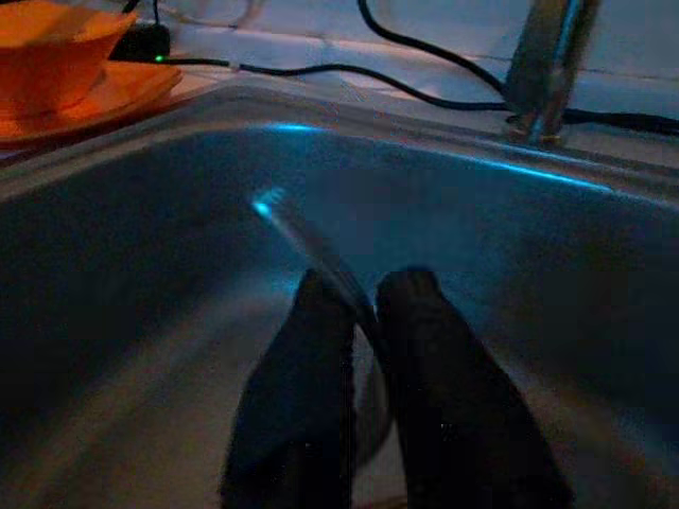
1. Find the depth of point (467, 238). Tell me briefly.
Approximately 12.5 in.
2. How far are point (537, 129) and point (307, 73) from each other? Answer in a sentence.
I'd say 9.2 in.
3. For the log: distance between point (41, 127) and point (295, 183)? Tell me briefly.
Around 7.3 in, point to point.
